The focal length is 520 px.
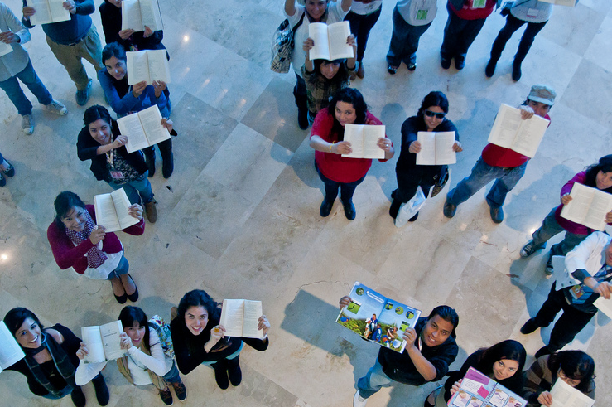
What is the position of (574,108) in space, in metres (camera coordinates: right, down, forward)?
(2.84, -1.01, 5.55)

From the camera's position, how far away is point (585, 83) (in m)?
5.67

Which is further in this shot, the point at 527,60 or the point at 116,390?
the point at 527,60

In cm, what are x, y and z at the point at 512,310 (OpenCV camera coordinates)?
(183, 94, 473)

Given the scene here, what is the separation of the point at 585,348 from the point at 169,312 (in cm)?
362

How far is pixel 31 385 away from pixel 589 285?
3977 mm

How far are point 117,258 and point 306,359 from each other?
1.78m

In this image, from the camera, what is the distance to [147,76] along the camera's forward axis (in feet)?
13.7

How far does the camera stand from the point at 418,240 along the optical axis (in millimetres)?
4932

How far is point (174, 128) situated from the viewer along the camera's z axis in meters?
5.27

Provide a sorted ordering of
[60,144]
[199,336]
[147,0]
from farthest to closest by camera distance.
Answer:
1. [60,144]
2. [147,0]
3. [199,336]

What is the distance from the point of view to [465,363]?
3694 mm

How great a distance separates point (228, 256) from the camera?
15.7 ft

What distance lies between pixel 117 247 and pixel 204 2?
3.26 metres

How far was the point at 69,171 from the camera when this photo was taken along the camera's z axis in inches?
199

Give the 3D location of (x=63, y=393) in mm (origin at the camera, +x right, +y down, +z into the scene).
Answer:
(-1794, 1397, 3892)

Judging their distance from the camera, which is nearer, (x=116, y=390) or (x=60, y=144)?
(x=116, y=390)

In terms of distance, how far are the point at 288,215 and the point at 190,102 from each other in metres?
1.62

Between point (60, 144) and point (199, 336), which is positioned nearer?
point (199, 336)

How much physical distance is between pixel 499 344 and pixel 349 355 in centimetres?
144

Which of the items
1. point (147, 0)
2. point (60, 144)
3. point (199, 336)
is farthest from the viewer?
point (60, 144)

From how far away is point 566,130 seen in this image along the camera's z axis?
214 inches

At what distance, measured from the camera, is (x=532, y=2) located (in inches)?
186
